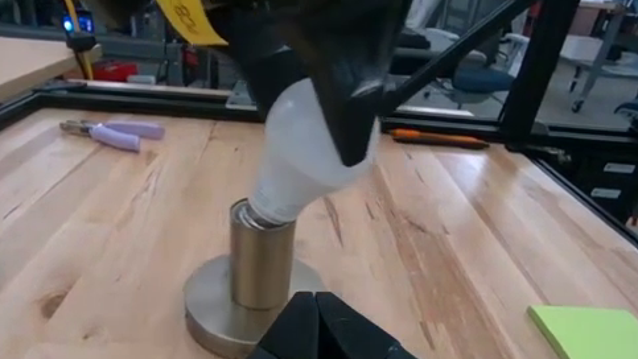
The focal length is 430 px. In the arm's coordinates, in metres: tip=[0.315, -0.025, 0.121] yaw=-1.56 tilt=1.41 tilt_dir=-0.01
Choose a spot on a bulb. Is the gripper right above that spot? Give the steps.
Bulb: pixel (305, 173)
Spot straight below the gripper: below the picture
Error right in the picture ~ 0.002 m
Error up in the picture ~ 0.109 m
Picture right, in the arm's axes = (cos(yaw), sin(yaw)) = (cos(-1.56), sin(-1.56)) = (0.011, -1.000)
Picture up, in the arm's axes = (-sin(yaw), cos(yaw)) = (1.000, 0.011)
Move = error right * picture right + error up * picture up = 0.002 * (0.011, -1.000) + 0.109 * (1.000, 0.011) = (0.109, -0.001) m
New position = tip + move = (0.315, -0.025) + (0.109, -0.001) = (0.424, -0.026) m
Length of the move = sqrt(0.109**2 + (-0.001)**2) = 0.109 m
Lined up (within 0.02 m)? 0.109 >= 0.02, so no
